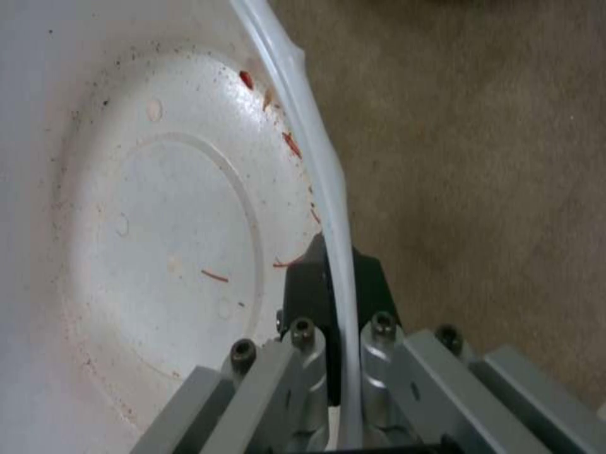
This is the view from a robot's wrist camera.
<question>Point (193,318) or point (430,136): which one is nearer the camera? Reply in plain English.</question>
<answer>Point (193,318) sits closer.</answer>
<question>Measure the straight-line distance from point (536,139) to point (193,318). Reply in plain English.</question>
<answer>I get 65 centimeters.</answer>
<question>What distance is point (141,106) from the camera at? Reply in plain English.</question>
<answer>That's 18 centimeters.</answer>
